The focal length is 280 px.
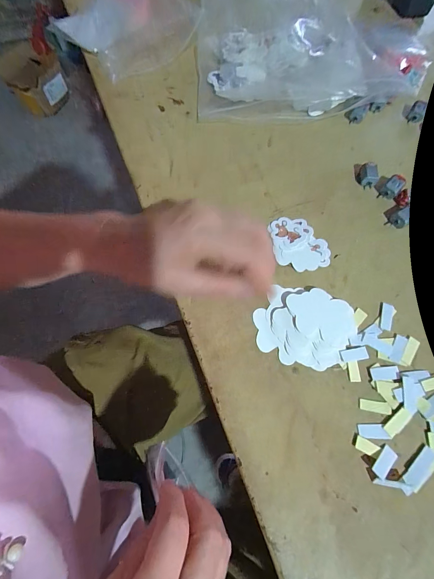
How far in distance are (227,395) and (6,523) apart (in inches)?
7.25

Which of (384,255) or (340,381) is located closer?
(340,381)

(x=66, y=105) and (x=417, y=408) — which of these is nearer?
(x=417, y=408)

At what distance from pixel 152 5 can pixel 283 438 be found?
617 millimetres

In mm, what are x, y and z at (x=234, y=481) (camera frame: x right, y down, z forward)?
(42, 468, 681)

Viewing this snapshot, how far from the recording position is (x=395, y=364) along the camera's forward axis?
0.871ft

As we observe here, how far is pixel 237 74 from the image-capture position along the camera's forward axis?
15.96 inches

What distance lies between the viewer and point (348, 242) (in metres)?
0.321

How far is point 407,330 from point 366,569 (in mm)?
200

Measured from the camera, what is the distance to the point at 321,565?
0.209 metres

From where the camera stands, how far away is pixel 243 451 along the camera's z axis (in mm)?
237

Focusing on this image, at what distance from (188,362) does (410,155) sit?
41.3 cm

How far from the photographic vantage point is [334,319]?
0.905 feet

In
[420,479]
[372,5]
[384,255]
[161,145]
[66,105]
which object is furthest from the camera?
[66,105]

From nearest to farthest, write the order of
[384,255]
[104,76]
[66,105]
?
[384,255] < [104,76] < [66,105]

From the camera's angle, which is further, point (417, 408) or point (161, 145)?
point (161, 145)

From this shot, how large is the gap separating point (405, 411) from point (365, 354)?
0.184ft

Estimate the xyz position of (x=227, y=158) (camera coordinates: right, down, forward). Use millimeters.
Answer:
(13, -168, 357)

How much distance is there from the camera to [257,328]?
279mm

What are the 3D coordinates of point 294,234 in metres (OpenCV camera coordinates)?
(0.088, -0.063, 0.317)

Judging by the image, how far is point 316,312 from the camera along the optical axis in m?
0.276

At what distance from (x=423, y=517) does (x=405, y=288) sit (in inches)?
7.93

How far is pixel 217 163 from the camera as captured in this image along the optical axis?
35.5cm
